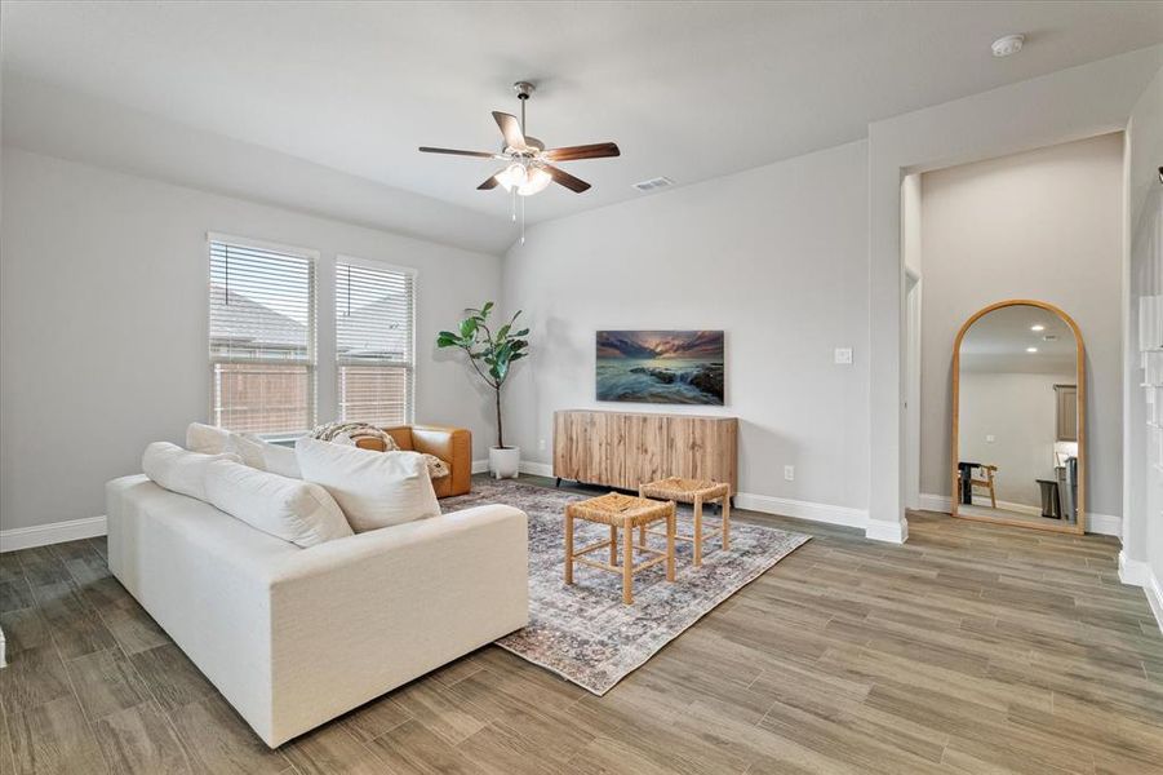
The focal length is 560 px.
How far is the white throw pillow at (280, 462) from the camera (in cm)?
281.2
